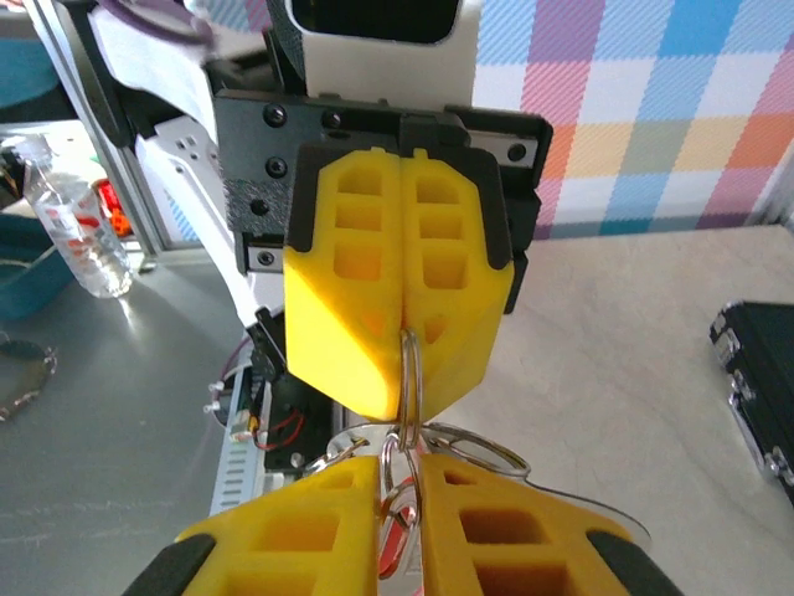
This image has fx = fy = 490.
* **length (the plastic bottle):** 22.7 centimetres
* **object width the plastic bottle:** 7.0 centimetres
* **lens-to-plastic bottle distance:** 59.0 centimetres
